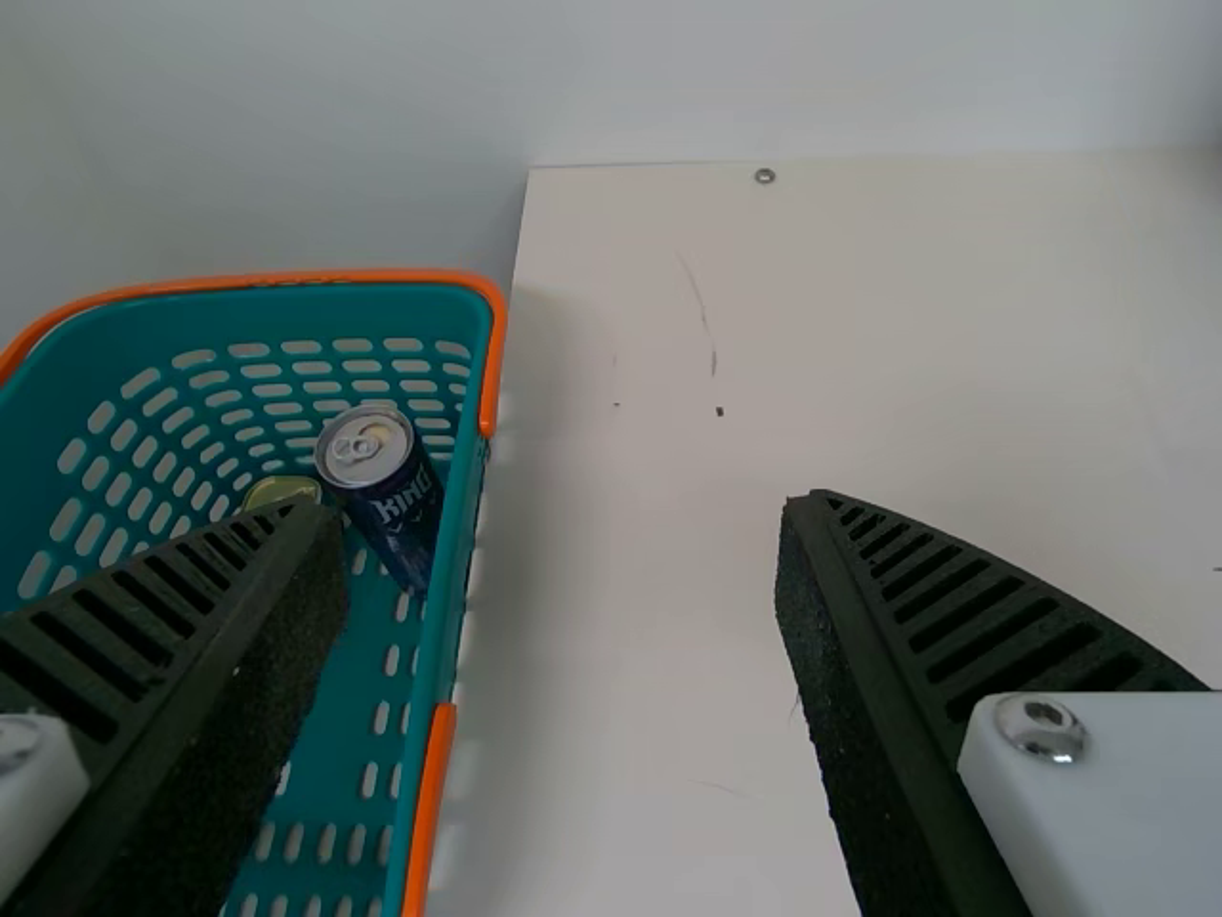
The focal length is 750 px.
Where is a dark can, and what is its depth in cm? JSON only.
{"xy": [392, 511], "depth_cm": 40.8}
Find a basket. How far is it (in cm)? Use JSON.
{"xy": [470, 478], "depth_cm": 33.8}
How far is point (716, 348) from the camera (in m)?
0.443
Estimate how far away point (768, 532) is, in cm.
37.6
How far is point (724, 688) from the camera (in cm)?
33.5
